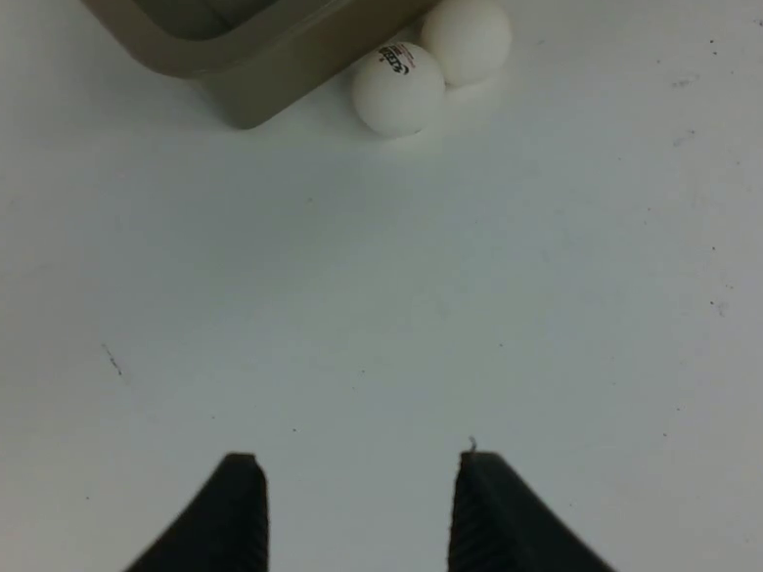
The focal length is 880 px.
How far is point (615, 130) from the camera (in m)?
0.395
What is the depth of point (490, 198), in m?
0.385
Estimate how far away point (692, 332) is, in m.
0.353
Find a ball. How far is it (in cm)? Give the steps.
Position in the image: (467, 29)
Opposite edges: (435, 58), (506, 12)
Span in the image = sqrt((506 - 435)**2 + (58 - 12)**2) = 85 px
Physical span ~ 3.7 cm
Distance from the camera = focal length * physical span / span in the image = 880 * 3.7 / 85 = 38.3 cm
